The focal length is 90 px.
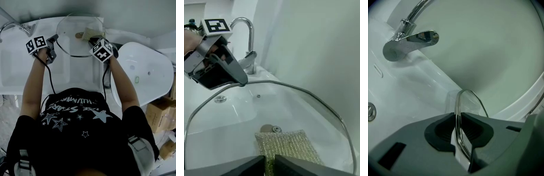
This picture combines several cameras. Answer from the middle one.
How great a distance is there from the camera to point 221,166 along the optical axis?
0.051 m

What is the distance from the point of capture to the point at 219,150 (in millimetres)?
118

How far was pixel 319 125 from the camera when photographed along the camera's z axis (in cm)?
18.5

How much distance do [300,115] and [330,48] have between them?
0.275m

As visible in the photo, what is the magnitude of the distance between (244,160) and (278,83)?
0.900 feet

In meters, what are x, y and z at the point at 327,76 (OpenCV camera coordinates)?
(0.203, -0.049, 0.309)

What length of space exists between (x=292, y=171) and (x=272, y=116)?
175mm

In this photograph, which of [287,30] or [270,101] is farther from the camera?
[287,30]

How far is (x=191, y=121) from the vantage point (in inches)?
10.50

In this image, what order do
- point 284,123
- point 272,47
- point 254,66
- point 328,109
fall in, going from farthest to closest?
point 272,47
point 254,66
point 328,109
point 284,123

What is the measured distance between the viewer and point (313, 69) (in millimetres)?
360

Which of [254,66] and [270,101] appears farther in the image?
[254,66]

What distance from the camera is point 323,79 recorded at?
1.057 ft

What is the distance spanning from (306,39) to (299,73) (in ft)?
0.527

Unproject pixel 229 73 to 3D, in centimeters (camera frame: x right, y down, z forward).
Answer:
(-10.3, -3.8, 21.0)

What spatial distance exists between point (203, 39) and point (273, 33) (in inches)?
22.77

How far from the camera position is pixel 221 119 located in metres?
0.320

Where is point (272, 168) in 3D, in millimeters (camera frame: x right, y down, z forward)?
(1, 98, 82)

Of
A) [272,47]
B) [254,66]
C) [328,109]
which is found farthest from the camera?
[272,47]

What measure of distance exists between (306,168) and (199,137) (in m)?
0.198

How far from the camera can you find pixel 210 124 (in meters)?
0.285

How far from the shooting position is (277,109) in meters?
0.258
